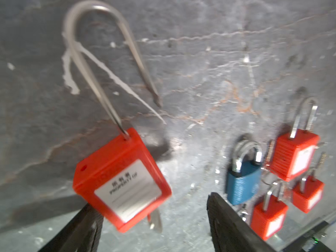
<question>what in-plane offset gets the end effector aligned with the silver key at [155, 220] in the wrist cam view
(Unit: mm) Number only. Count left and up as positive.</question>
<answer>(-1, -43)</answer>
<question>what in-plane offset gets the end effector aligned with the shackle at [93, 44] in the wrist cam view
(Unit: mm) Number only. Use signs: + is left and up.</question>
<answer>(29, 88)</answer>
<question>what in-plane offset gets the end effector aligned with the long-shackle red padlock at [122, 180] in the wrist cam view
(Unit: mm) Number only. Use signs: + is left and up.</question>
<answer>(17, 29)</answer>
